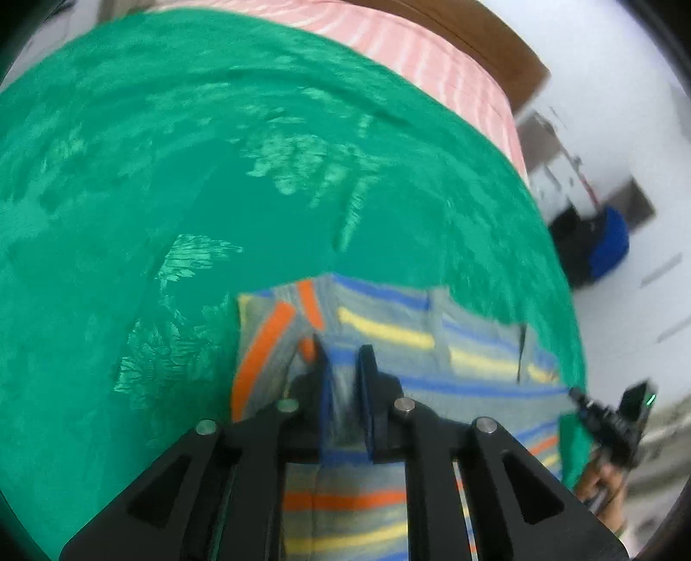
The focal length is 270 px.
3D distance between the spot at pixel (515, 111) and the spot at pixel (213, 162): 164.2 centimetres
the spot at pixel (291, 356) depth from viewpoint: 13.5 centimetres
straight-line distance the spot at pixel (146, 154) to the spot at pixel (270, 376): 19.0 centimetres
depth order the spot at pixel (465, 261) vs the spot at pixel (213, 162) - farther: The spot at pixel (465, 261)
